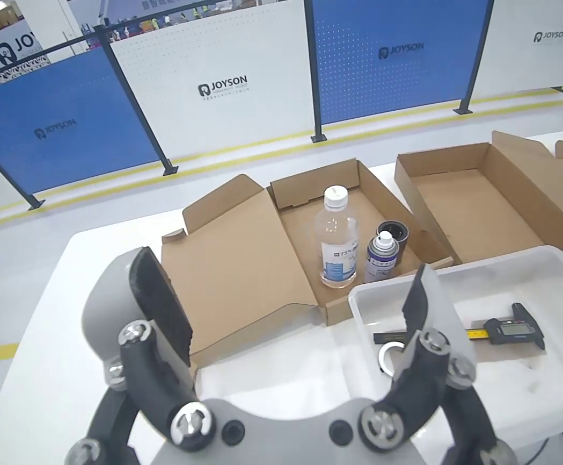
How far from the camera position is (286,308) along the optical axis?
0.336 m

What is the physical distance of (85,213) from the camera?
2283 mm

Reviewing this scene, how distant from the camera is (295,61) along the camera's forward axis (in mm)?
2113

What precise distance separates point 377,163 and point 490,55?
151.0 centimetres

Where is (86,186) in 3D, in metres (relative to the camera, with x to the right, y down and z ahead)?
(-1.949, -0.464, 2.554)

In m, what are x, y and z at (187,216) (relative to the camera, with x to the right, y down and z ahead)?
(-0.206, -0.035, 0.569)

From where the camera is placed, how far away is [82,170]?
2.461 metres

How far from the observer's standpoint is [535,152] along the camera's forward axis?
0.572 meters

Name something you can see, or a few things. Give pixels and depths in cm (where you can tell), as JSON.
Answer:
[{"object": "clear plastic bottle", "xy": [336, 241]}, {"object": "digital caliper", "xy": [506, 329], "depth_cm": 33.1}, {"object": "spray can", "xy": [382, 257], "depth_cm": 36.1}]

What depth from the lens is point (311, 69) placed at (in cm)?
216.8

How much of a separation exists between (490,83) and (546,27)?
616 mm

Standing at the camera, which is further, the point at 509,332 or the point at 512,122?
the point at 512,122

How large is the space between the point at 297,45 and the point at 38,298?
2624 mm

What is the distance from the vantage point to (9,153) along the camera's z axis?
225.0cm

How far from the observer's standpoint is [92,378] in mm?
396

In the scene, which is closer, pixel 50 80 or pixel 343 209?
pixel 343 209

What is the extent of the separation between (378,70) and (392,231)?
7.696 ft

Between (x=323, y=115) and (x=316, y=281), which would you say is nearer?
(x=316, y=281)
